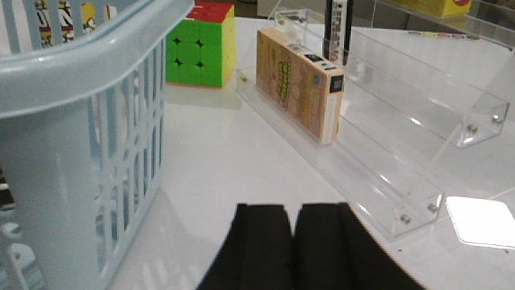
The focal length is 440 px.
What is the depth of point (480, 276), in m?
0.338
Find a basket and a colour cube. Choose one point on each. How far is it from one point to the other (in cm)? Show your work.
Basket: at (58, 231), depth ≈ 23.8 cm
Colour cube: at (201, 44), depth ≈ 56.8 cm
Offset across the image ≈ 15.5 cm
Depth offset = 56.8 − 23.8 = 33.0 cm
Distance = √(offset across the image² + depth offset²) = √(15.5² + 33.0²) = 36.5 cm
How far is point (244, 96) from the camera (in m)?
0.577
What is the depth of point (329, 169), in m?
0.450
